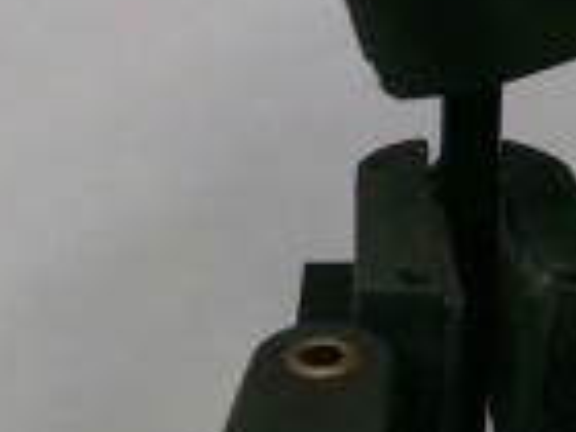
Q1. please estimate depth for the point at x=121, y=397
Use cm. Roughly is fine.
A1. It's 23 centimetres away.

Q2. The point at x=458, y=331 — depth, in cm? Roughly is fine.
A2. About 8 centimetres.

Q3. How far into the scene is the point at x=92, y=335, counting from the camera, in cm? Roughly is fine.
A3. I'd say 24 centimetres.

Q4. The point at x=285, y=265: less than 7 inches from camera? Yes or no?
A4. no

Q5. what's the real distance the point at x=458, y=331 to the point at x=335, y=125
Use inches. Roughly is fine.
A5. Just about 8 inches.

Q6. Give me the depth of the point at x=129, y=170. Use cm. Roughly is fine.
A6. Somewhere near 28 centimetres.

